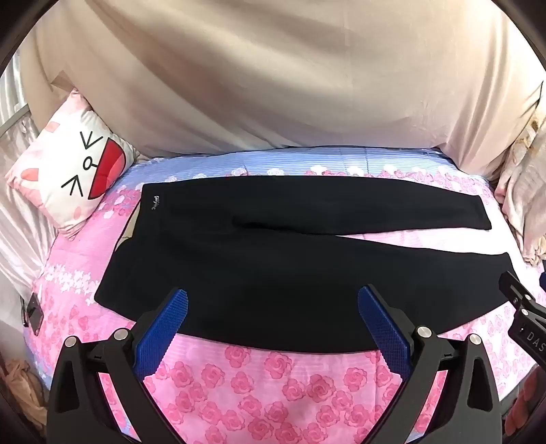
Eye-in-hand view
camera depth of pixel (238, 331) = 27.4 centimeters
pixel (420, 228) or pixel (405, 143) in front = Pixel (420, 228)
pixel (298, 399) z distance from camera = 21.3 centimeters
shallower of pixel (203, 86) and pixel (139, 354) = Pixel (139, 354)
true distance pixel (139, 354) to pixel (238, 331) = 23.7 centimeters
pixel (263, 240) distance from viewpoint = 35.3 centimeters
pixel (405, 143) → pixel (420, 228) length = 23.8 centimeters
